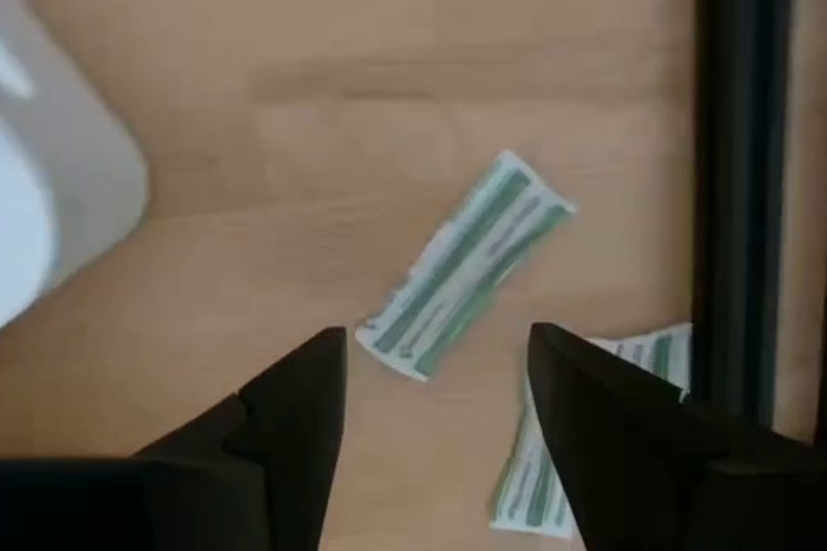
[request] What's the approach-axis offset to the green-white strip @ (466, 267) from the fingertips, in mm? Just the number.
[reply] 89
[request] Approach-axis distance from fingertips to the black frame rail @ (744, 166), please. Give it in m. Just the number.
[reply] 0.086
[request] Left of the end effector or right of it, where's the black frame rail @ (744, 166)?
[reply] right
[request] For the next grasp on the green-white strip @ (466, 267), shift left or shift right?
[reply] right
